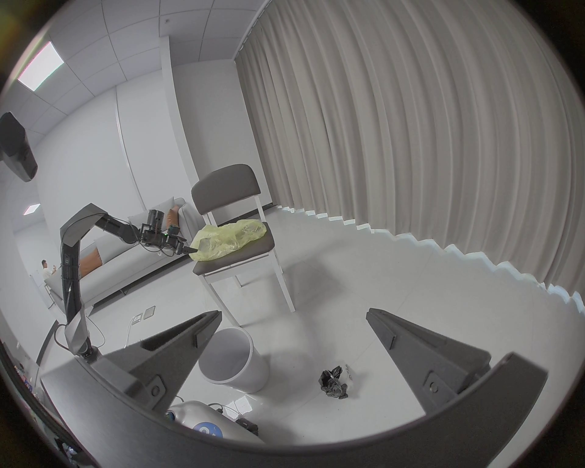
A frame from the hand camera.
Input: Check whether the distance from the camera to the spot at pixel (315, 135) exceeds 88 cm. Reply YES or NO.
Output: YES.
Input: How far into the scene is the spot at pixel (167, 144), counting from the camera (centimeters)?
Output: 170.3 cm.
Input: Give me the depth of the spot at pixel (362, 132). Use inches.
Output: 40.7 in.
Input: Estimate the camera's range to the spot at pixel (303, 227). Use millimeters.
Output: 1841 mm.
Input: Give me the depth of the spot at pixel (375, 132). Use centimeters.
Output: 96.0 cm.
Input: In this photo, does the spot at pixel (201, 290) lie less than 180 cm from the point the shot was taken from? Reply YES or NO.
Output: YES.
